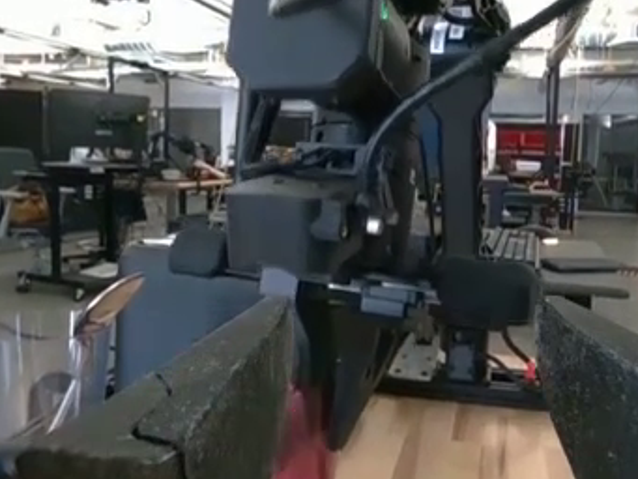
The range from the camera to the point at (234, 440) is 3.0 inches.
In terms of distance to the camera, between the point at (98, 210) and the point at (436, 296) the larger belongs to the point at (98, 210).
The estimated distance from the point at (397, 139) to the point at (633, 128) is 207.0 inches.
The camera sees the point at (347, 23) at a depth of 9.1 inches.
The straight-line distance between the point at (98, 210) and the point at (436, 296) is 209.5 inches.
